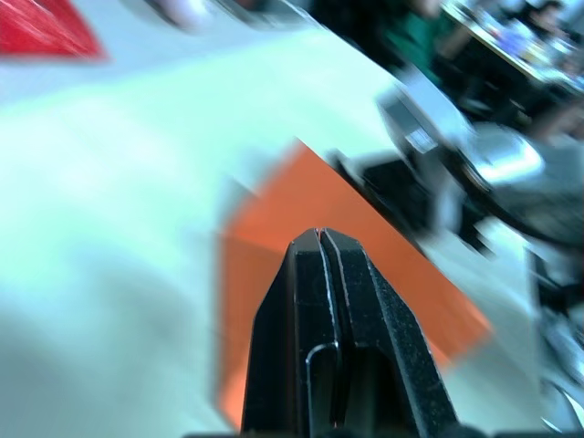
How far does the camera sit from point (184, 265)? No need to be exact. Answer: 196 mm
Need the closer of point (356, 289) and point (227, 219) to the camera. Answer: point (356, 289)
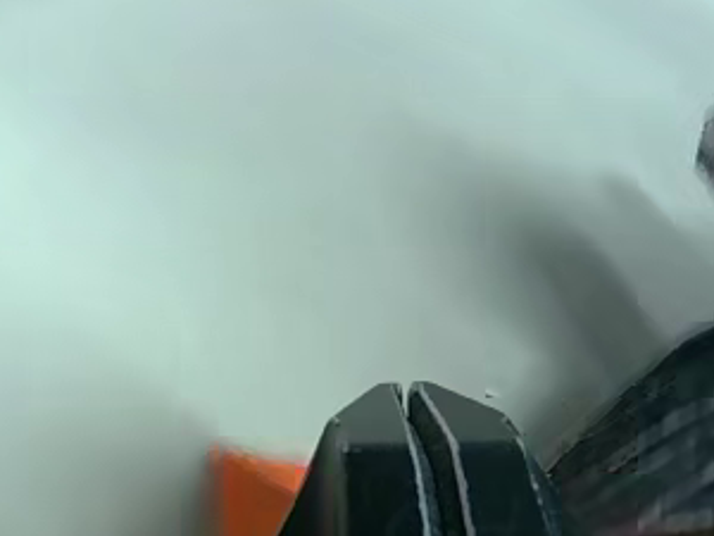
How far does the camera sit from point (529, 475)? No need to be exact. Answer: 72 mm
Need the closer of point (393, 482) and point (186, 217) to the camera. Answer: point (393, 482)
